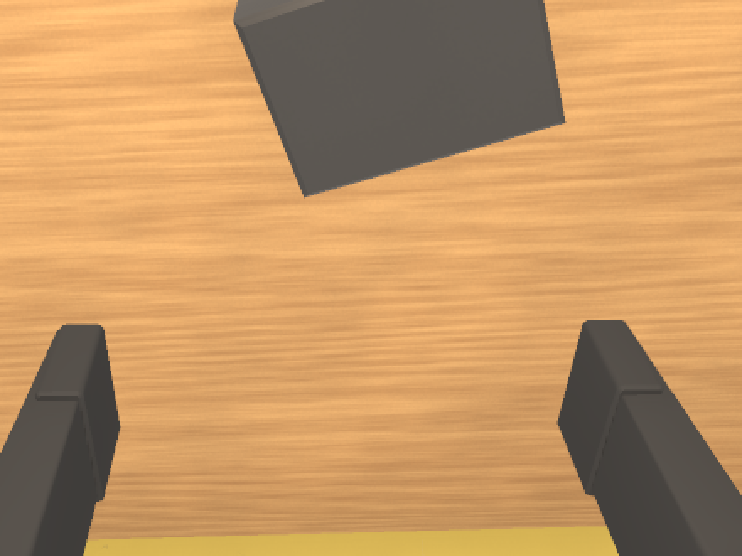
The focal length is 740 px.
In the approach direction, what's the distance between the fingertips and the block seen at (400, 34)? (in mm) roughly 24 mm
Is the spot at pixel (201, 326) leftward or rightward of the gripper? left
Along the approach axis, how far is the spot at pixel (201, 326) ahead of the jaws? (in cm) roughly 7.6 cm
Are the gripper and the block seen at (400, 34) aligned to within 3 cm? no
